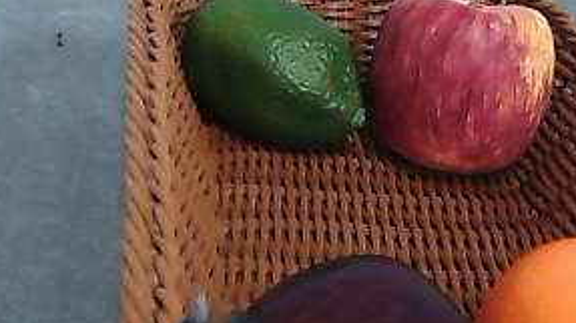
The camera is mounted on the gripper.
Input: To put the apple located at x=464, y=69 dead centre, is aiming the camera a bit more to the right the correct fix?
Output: Yes
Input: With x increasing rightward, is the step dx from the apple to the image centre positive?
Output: No
